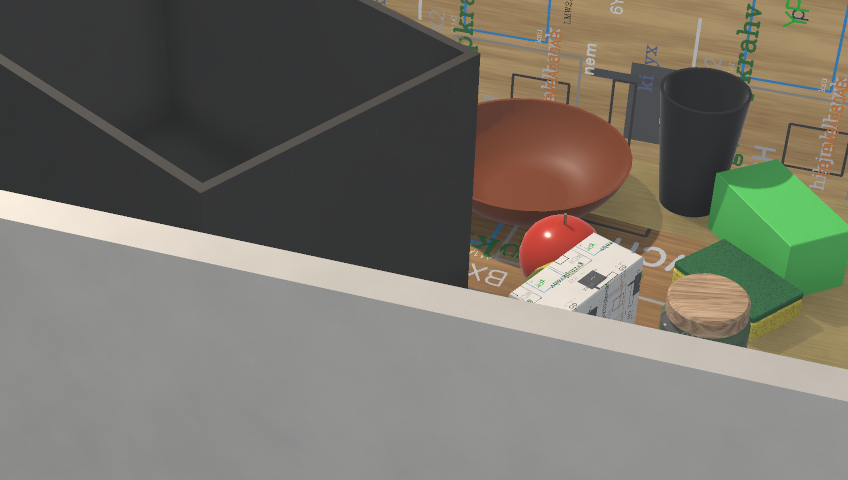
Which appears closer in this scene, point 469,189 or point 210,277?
point 210,277

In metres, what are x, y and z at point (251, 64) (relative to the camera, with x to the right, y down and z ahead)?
(-0.147, -0.150, 1.337)

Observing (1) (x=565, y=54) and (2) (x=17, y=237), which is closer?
(2) (x=17, y=237)

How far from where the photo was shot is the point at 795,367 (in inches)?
25.27

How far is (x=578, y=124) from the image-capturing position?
1.411 m

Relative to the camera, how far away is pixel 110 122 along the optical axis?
141.4 cm

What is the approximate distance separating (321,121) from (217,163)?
0.482 feet

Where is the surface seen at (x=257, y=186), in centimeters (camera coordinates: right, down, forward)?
(-10.9, -3.5, 102.2)

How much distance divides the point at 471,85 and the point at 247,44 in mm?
265

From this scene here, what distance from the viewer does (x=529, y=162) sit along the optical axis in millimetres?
1414

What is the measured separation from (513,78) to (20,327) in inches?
44.42

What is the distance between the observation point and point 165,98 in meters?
1.451

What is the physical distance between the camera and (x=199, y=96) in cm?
141.8

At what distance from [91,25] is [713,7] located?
27.19 inches

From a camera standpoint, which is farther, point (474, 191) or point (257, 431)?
point (474, 191)

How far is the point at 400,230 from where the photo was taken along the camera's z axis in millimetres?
1161

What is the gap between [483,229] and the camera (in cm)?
133.7

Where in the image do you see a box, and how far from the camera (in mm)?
[780, 225], 1255 mm
